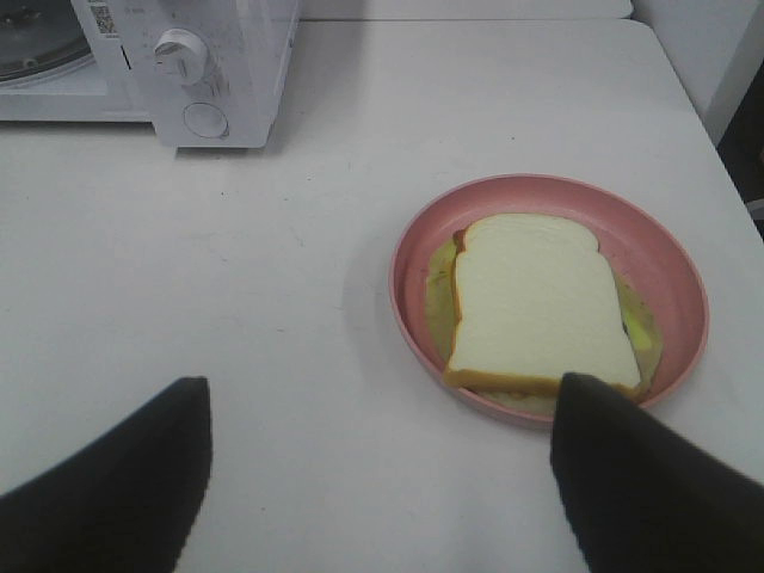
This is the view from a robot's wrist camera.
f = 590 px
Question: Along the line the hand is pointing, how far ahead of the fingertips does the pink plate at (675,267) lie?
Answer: 28.2 cm more.

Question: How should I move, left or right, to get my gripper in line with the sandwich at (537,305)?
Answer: The answer is right.

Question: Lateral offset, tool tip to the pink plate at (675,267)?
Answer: Roughly 20.9 cm right.

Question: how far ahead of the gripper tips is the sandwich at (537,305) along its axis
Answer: Looks like 23.0 cm.

